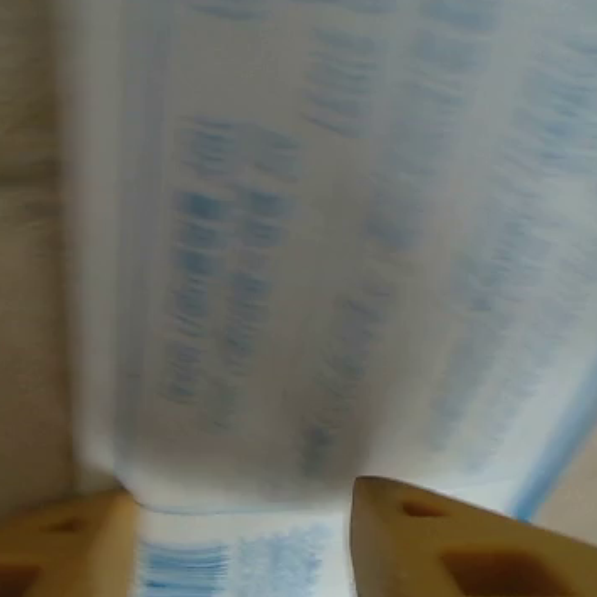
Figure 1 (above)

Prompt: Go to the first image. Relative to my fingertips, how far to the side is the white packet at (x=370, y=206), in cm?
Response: 1.6 centimeters right

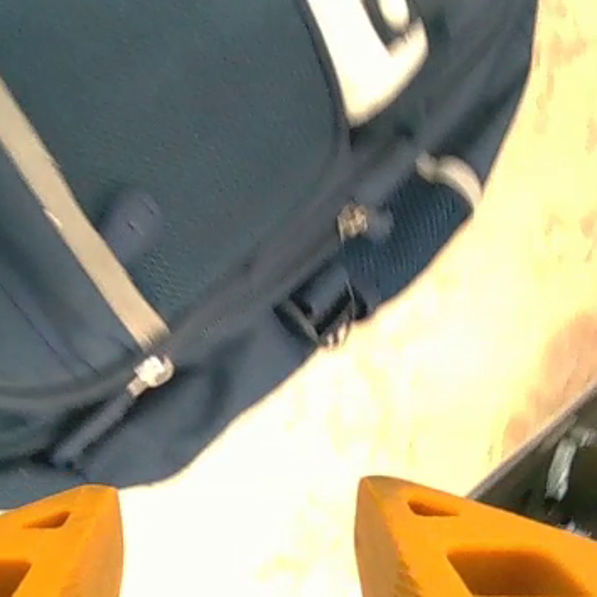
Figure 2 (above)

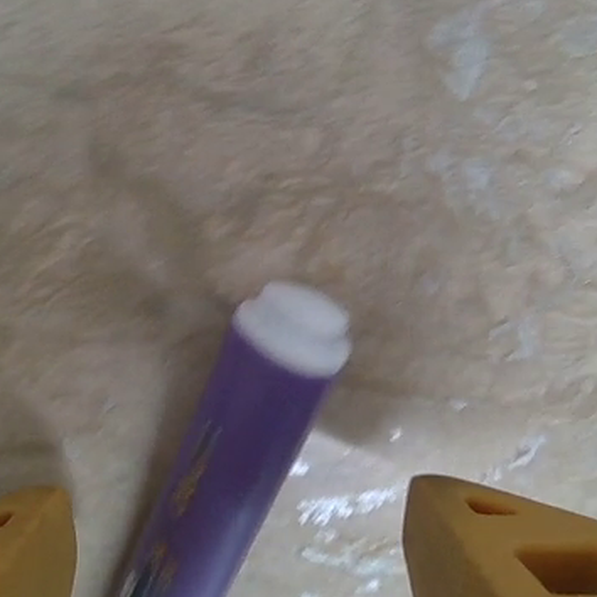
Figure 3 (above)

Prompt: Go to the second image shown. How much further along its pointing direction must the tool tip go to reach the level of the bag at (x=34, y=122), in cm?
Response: Around 8.8 centimeters

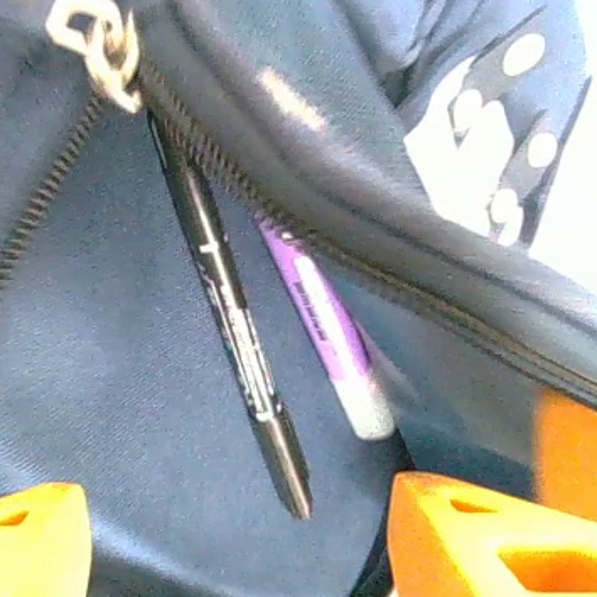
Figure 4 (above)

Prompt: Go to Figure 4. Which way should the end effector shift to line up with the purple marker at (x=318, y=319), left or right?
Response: Right

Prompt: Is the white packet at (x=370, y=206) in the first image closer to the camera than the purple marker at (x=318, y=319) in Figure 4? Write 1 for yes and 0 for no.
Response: 1

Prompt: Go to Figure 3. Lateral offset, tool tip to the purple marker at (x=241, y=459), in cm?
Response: 0.1 centimeters right

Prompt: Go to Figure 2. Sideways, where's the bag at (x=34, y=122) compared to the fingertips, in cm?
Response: 4.8 centimeters left

